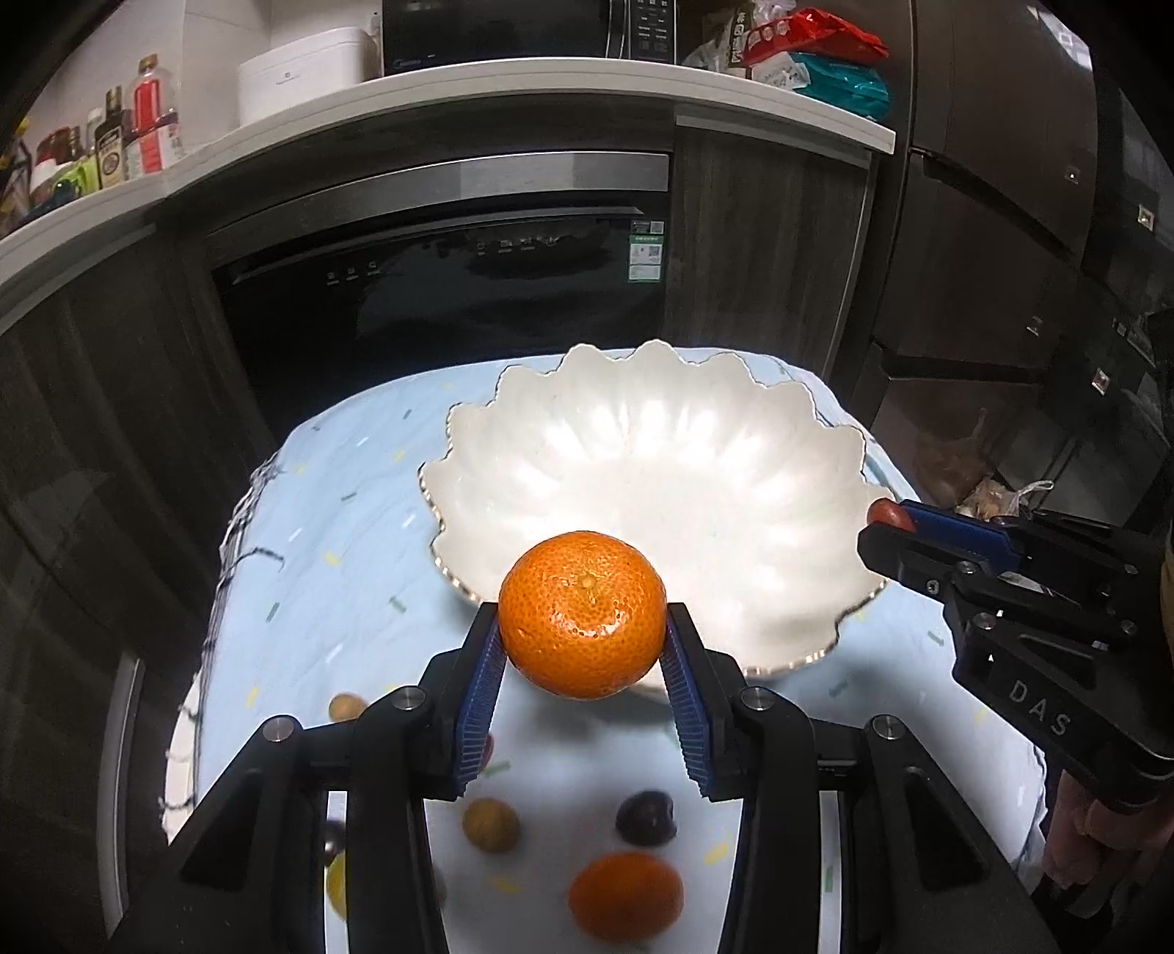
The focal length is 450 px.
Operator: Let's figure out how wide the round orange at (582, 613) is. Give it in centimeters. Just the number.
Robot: 4.0
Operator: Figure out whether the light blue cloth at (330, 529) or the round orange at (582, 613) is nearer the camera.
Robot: round orange
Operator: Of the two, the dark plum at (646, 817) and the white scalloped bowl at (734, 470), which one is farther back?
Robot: white scalloped bowl
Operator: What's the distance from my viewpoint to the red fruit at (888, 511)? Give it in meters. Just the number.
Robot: 0.135
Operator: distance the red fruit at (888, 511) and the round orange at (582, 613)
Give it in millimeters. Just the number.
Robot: 117
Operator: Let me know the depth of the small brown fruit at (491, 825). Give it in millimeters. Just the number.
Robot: 156
